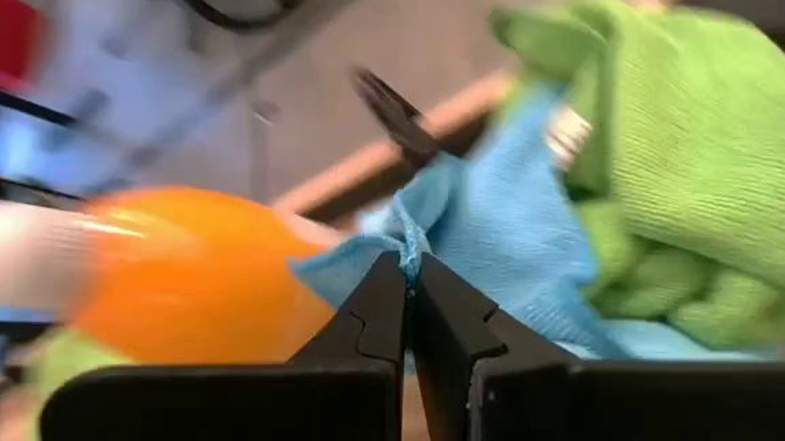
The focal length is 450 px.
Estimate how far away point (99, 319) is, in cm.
18.1
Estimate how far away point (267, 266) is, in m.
0.194
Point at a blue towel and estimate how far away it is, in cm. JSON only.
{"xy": [514, 203], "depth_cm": 19.1}
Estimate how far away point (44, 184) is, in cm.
303.6
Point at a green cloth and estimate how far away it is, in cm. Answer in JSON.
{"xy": [678, 77], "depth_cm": 19.2}
